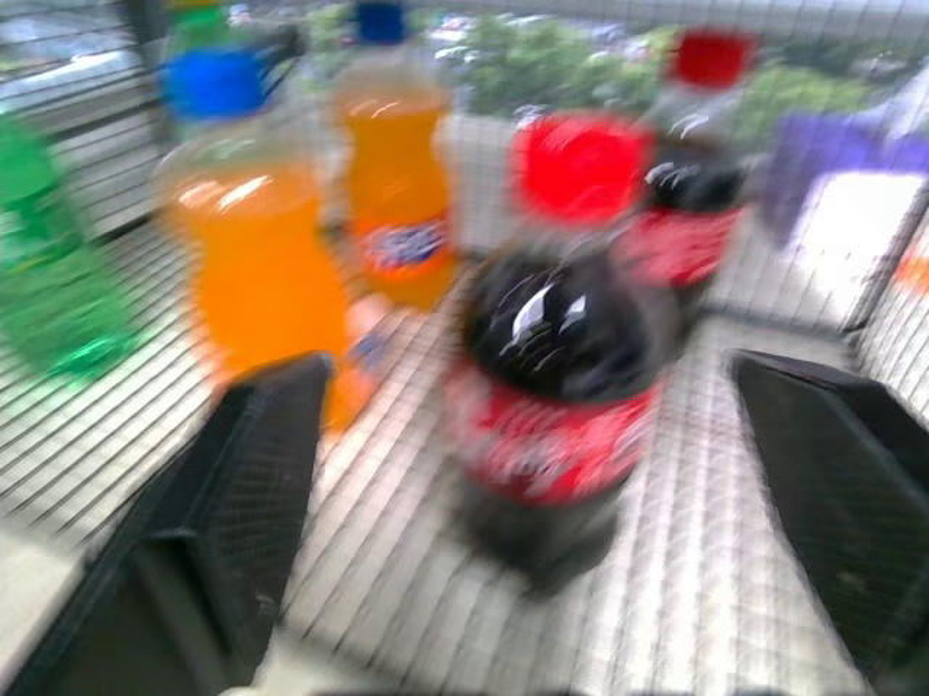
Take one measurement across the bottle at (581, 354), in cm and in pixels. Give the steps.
Physical size ≈ 5.7 cm
Edge pixels: (462, 326), (658, 372)
Size in pixels = sqrt((658 - 462)^2 + (372 - 326)^2) = 201 px
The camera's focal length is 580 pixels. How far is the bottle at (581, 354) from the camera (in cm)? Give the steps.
Depth = focal length * physical size / size in pixels = 580 * 5.7 / 201 = 16.4 cm
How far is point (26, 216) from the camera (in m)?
0.254
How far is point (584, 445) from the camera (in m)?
0.164
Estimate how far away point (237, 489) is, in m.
0.065
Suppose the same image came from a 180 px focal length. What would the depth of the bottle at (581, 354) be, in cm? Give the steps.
Depth = focal length * physical size / size in pixels = 180 * 5.7 / 201 = 5.1 cm
